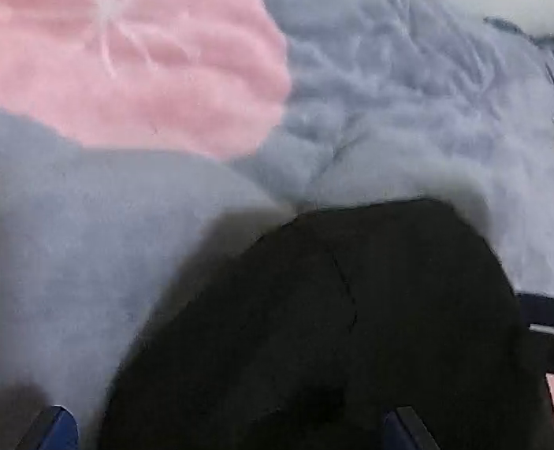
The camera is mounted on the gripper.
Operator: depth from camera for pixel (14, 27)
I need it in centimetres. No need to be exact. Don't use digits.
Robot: Seventeen centimetres.
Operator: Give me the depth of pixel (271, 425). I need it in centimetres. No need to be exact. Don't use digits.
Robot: Thirteen centimetres.
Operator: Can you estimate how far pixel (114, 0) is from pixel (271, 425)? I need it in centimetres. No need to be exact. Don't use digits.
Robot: Twenty centimetres.
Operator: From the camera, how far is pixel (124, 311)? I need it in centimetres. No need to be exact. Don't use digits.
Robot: Fifteen centimetres.
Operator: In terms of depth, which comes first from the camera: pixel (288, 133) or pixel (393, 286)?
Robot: Pixel (393, 286).
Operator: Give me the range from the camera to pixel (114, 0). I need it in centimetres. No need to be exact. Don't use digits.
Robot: Twenty-one centimetres.
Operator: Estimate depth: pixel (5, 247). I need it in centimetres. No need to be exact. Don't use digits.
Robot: Thirteen centimetres.
